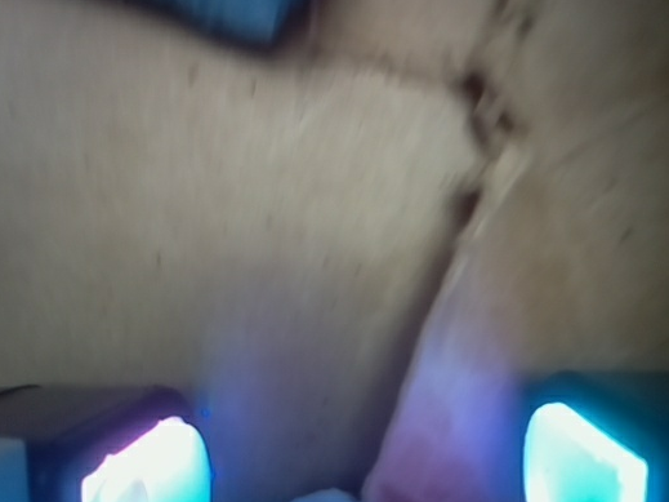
What depth would a depth sensor at the camera report for the spot at (404,489)? Give it in centimeters. Format: JSON
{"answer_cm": 6.9}
I'm wondering how far the spot at (596,4) is from the spot at (152,143). Give it in centimeters. Format: JSON
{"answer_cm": 7.4}
the depth at the spot at (152,143)? Give it in centimeters. Format: JSON
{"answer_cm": 6.3}
Give the 3D distance separating the spot at (370,4) and the spot at (47,275). Give it in centimeters. Format: JSON
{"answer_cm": 6.4}
Find the distance between the spot at (596,4) and the camera. Give it in centimeters. Format: JSON
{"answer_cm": 6.5}
Range to the spot at (370,4)? Give it in centimeters. Format: JSON
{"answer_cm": 6.6}
distance from camera to the spot at (47,275)? Give it in centimeters. Format: JSON
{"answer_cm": 6.2}
